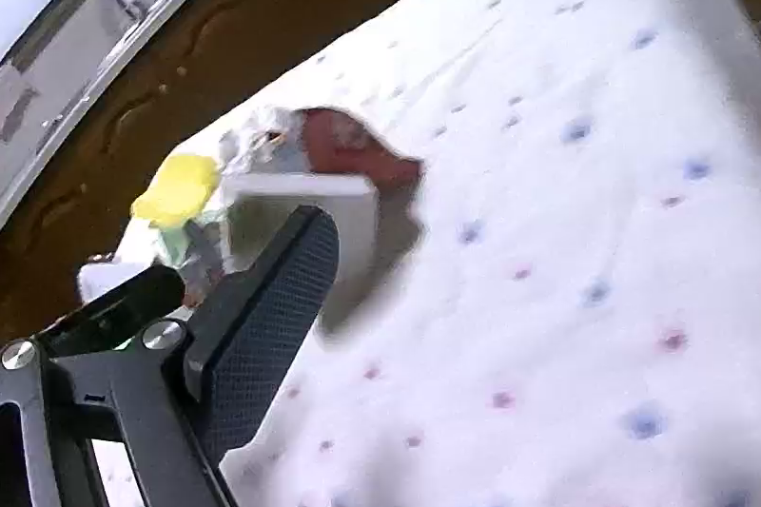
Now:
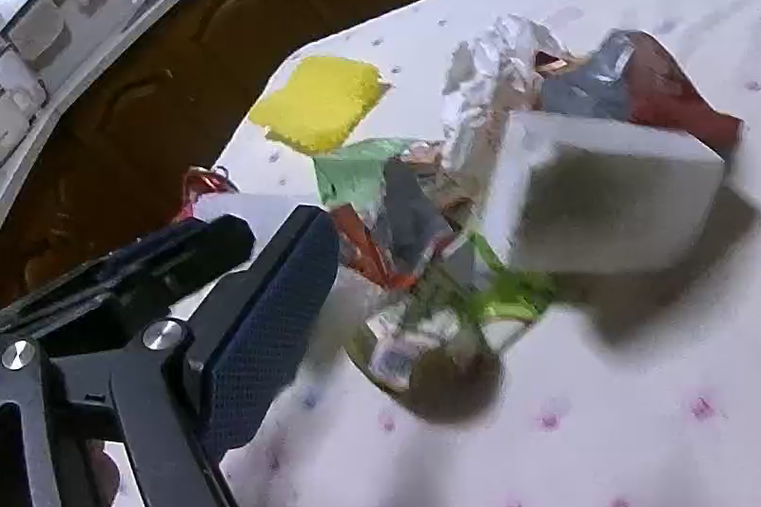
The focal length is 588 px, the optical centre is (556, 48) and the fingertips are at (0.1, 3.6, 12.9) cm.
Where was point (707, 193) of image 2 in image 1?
[369, 218]
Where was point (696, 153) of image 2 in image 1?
[353, 189]
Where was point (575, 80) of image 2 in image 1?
[288, 147]
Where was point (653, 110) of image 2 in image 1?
[328, 163]
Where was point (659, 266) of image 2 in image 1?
[351, 274]
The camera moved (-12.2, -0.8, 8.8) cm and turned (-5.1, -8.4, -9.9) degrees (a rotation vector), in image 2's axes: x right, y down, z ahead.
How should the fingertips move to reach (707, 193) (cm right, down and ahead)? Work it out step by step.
Match in image 1: (369, 218)
Lens distortion: too large to triangulate
Depth: about 21.1 cm
Right of the camera: about 5.6 cm
Down from the camera: about 5.4 cm
From the fingertips = (right, down, depth) - fingertips = (5.6, 5.4, 21.1) - (0.1, 3.6, 12.9) = (5.5, 1.8, 8.2) cm
Would the fingertips close on that exact spot? no
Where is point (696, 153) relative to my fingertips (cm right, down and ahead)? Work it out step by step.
Match in image 1: (353, 189)
Lens distortion: too large to triangulate
Depth: about 20.8 cm
Right of the camera: about 5.1 cm
Down from the camera: about 3.8 cm
From the fingertips = (right, down, depth) - fingertips = (5.1, 3.8, 20.8) - (0.1, 3.6, 12.9) = (5.0, 0.2, 7.9) cm
Would the fingertips close on that exact spot? no
